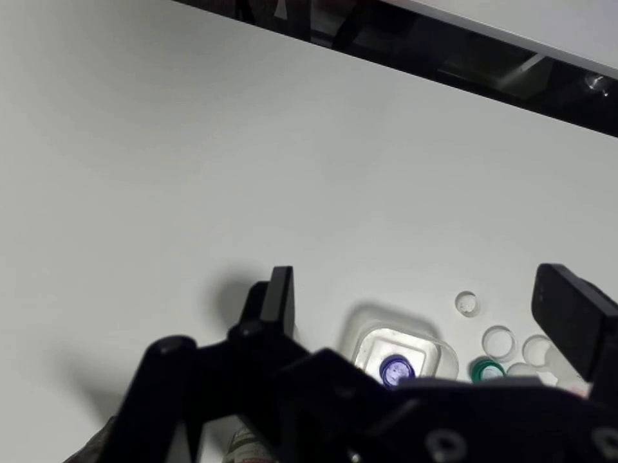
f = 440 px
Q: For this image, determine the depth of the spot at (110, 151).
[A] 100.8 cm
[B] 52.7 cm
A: [B]
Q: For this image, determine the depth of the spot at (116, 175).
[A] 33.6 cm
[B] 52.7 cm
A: [B]
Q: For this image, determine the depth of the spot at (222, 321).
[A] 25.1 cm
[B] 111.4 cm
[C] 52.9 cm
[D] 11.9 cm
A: [C]
